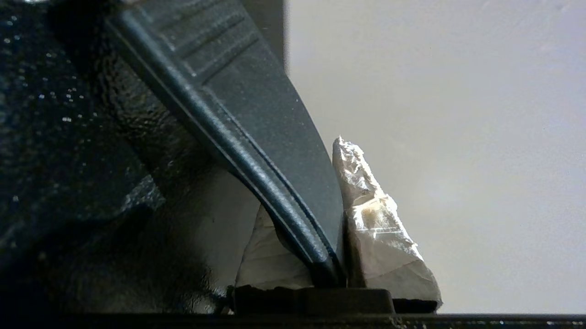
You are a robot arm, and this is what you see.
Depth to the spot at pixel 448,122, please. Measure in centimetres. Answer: 34.2 centimetres or so.
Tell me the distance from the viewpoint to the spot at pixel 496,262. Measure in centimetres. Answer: Around 34.6 centimetres.
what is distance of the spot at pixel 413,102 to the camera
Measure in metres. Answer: The camera is 0.347 metres from the spot at pixel 413,102.
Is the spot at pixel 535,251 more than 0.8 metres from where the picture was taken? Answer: no
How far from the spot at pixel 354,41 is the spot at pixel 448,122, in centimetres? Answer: The distance is about 14.7 centimetres.
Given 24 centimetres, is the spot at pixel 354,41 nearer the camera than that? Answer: no
